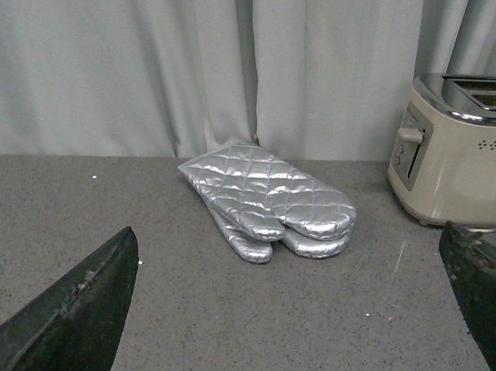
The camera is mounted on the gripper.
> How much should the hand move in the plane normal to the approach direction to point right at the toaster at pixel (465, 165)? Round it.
It's 10in to the right and 6in down in the gripper's frame.
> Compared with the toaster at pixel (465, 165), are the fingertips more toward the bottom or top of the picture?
The fingertips are closer to the bottom edge than the toaster at pixel (465, 165).
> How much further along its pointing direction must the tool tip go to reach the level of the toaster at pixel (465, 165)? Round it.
That'd be 13in.
